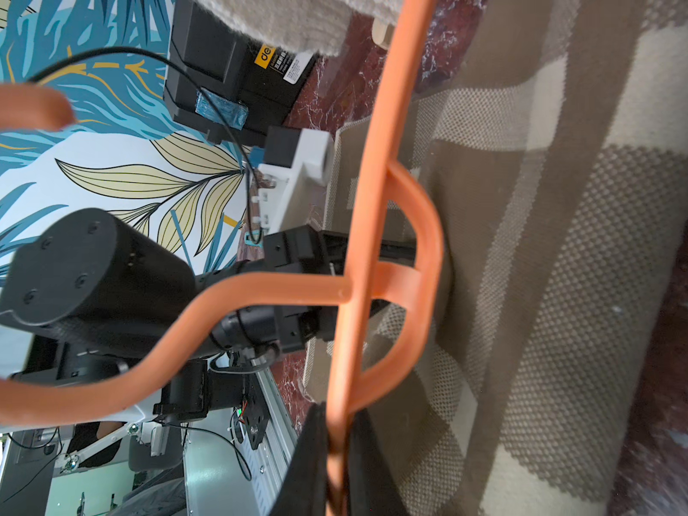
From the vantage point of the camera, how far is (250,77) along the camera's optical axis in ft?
1.372

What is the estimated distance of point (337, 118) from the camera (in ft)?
1.197

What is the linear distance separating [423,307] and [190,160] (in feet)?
2.245

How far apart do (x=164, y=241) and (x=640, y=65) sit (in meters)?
0.758

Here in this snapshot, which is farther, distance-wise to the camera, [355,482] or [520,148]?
[520,148]

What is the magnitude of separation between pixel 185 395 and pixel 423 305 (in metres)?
0.457

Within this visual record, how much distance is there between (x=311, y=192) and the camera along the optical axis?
216 mm

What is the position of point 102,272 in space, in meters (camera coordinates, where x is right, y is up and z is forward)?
(-0.110, -0.006, 0.129)

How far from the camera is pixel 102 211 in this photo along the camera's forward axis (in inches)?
5.60

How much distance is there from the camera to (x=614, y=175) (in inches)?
3.87

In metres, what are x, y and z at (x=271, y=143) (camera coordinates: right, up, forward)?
(-0.052, 0.077, 0.206)

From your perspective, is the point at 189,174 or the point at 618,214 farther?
the point at 189,174

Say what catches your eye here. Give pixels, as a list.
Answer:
- orange hanger (370, 223)

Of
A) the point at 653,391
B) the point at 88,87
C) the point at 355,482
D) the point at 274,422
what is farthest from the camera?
the point at 88,87

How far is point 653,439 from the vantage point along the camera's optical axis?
0.124 meters

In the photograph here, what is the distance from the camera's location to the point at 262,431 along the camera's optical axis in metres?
0.442

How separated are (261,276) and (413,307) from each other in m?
0.044

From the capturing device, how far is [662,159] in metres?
0.092
